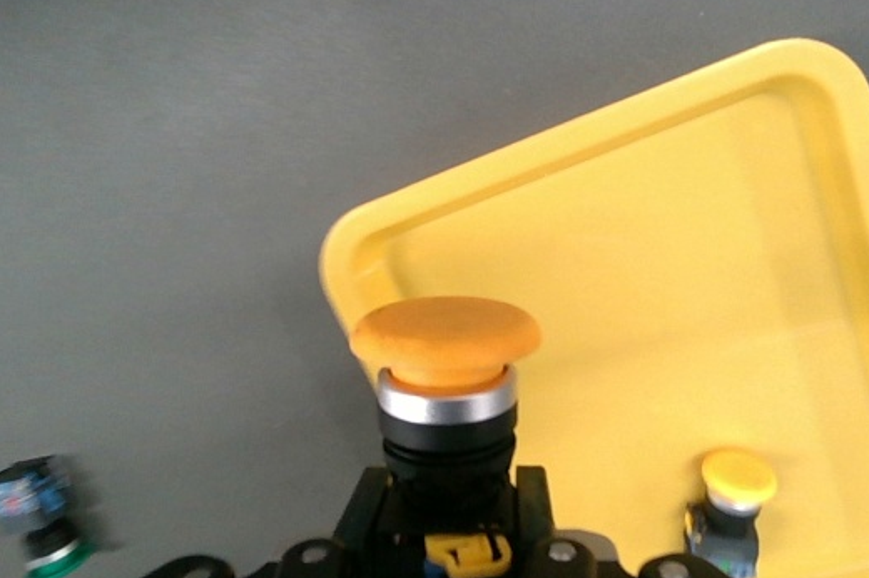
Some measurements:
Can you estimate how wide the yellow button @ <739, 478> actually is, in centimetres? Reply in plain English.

A grasp on the yellow button @ <739, 478> requires a jaw opening of about 3.8 cm.

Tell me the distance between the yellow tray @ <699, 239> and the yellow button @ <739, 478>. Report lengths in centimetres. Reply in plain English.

distance from the yellow tray @ <699, 239> to the yellow button @ <739, 478> is roughly 13.3 cm

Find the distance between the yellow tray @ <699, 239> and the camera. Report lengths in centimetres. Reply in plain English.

From the viewpoint of this photo, the yellow tray @ <699, 239> is 32.9 cm away.

